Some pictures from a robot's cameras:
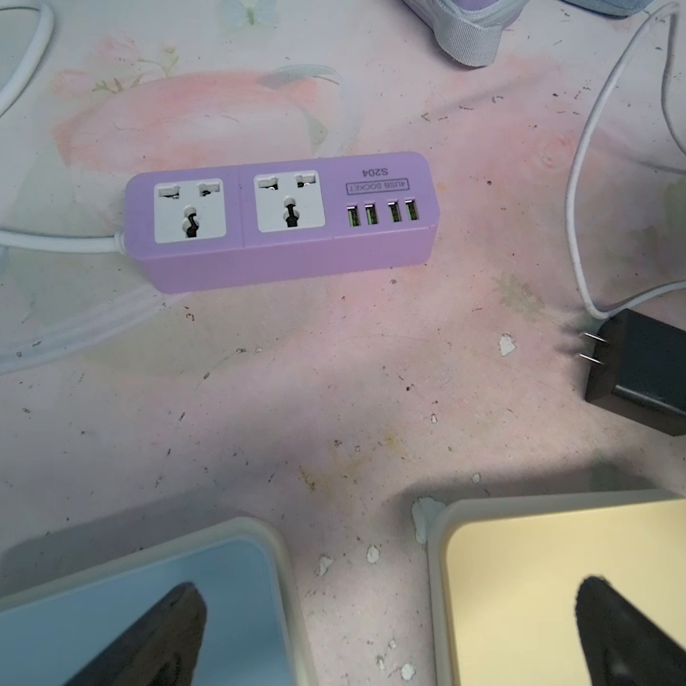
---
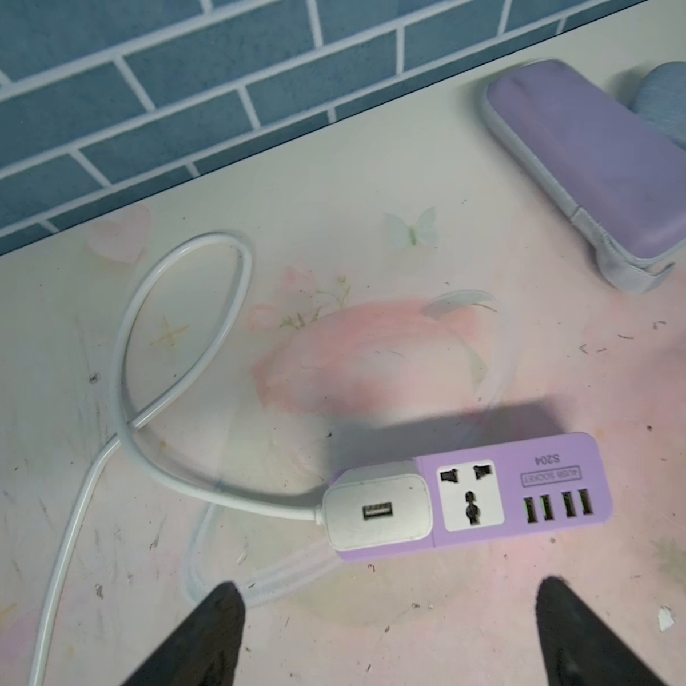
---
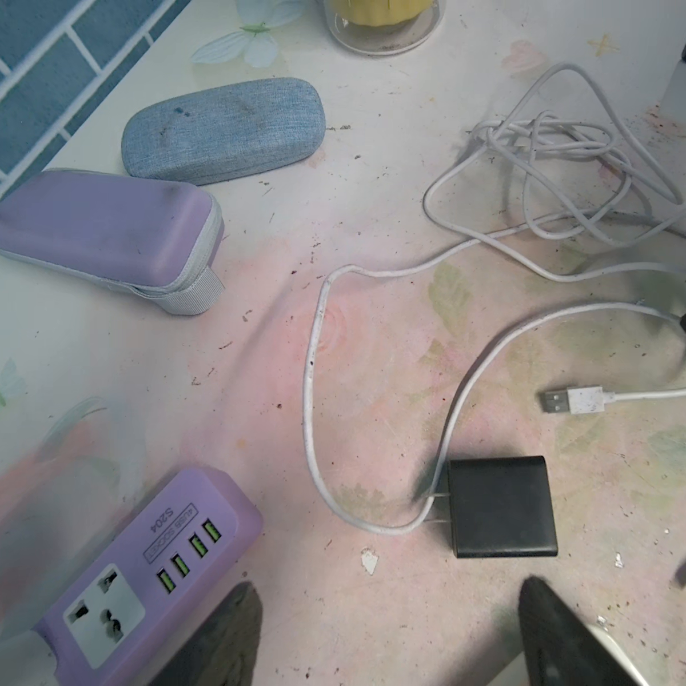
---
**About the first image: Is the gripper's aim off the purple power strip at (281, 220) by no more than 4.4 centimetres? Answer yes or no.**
No

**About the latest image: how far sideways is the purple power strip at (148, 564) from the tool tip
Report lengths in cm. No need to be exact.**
12 centimetres left

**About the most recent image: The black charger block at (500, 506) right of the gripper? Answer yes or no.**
Yes

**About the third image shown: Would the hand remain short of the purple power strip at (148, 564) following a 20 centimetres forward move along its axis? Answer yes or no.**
No

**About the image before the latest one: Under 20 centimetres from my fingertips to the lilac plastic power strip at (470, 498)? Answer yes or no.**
Yes

